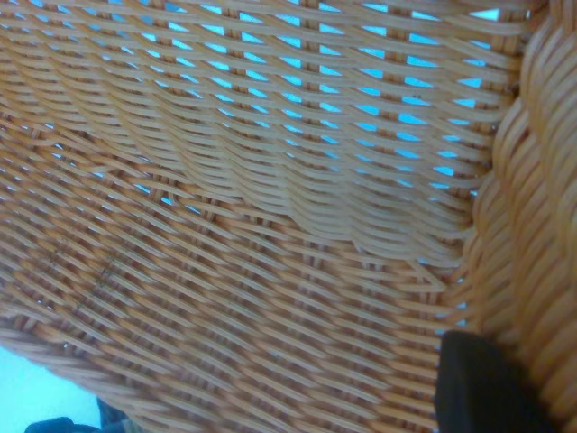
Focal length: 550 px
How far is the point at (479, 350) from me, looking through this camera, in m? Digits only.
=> 0.109
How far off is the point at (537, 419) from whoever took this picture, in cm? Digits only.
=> 8.5
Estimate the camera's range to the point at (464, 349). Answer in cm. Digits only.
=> 11.0
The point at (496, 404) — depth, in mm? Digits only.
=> 89
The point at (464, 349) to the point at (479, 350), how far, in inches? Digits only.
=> 0.1
